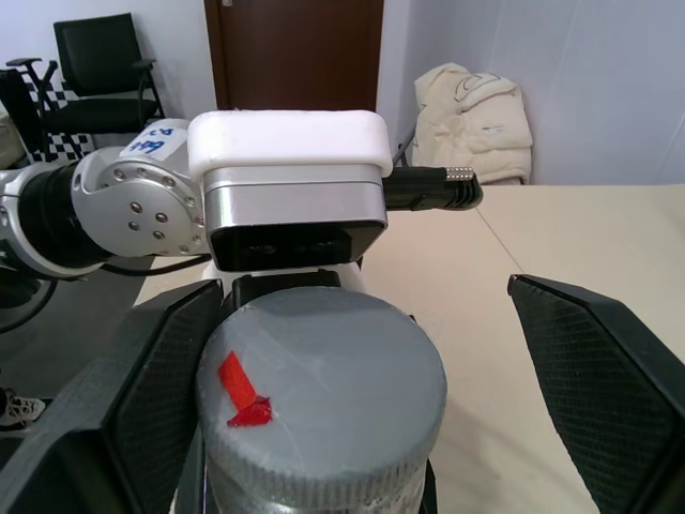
So how far away from us is the spot at pixel 172,345 in this picture, in m? A rough figure will do. Answer in JSON. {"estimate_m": 0.07}
Can you estimate how far the spot at pixel 546,334 is from the lid at 322,369, in m? A rough figure will do. Answer in JSON. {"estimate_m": 0.05}
Which one is less deep in the scene, the spot at pixel 468,448 or the lid at 322,369? Answer in JSON. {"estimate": "lid at 322,369"}
Guess how far the spot at pixel 647,462 is from the lens. Report lengths in m. A rough figure will do. Answer in JSON. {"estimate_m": 0.06}
Please give distance of the spot at pixel 647,462 from the spot at pixel 172,345. Report lengths in m. A rough figure will do. Answer in JSON. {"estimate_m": 0.07}
